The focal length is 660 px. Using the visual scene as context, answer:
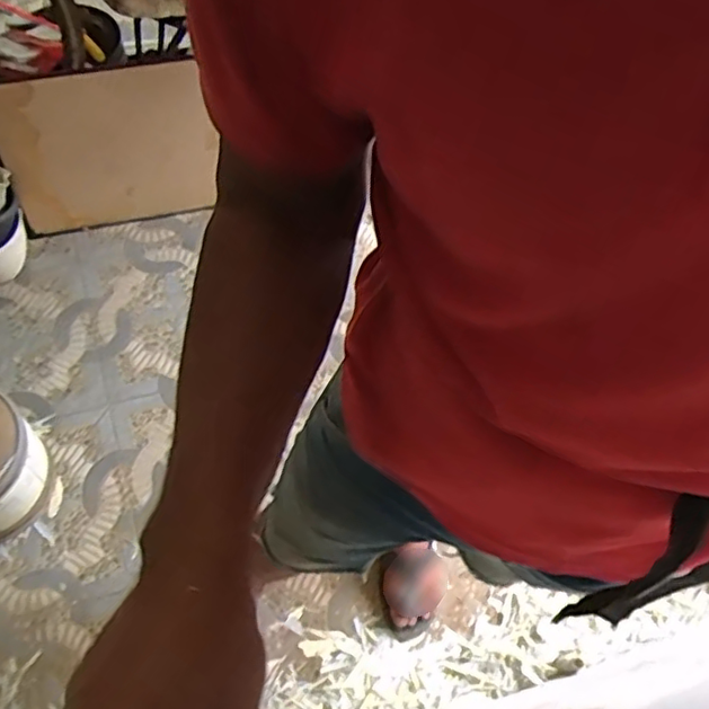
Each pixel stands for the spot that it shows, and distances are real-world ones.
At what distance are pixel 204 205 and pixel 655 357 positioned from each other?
1.505 m

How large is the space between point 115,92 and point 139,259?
1.178ft

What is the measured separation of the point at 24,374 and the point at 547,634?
3.931 feet

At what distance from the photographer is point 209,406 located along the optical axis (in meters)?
0.354

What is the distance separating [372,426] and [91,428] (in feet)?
3.395

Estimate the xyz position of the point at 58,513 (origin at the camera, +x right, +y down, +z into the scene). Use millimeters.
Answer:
(-589, 316, 1259)

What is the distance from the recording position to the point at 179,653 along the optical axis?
0.265m

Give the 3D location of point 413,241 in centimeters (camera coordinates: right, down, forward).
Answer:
(2.9, -5.6, 33.8)

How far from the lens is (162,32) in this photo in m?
1.388

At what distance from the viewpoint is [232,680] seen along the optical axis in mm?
277

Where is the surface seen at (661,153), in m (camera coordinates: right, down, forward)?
(0.089, -0.058, 0.200)

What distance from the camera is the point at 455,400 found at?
0.389 m

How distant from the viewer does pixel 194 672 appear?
0.875ft

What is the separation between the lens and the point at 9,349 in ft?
4.641

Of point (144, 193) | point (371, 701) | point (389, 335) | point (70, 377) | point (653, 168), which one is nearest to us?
point (653, 168)

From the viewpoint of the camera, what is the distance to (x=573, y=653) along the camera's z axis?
3.991 feet

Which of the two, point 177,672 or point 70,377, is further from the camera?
point 70,377

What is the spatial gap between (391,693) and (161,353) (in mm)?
837

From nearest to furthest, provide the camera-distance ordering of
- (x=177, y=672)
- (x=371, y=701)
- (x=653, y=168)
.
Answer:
(x=653, y=168) < (x=177, y=672) < (x=371, y=701)

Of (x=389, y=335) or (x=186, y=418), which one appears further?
(x=389, y=335)

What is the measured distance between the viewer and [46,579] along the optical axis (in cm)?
120.2

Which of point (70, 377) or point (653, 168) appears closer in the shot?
point (653, 168)

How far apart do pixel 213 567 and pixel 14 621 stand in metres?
1.117
